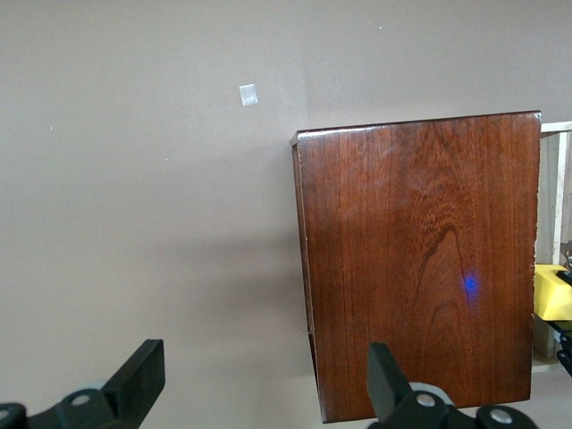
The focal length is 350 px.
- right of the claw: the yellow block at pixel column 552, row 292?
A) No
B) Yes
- B
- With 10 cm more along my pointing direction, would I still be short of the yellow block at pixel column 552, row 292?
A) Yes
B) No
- A
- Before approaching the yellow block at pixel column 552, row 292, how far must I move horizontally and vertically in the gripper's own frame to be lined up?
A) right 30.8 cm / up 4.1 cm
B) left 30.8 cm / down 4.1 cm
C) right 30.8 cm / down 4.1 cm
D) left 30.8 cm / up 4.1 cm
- C
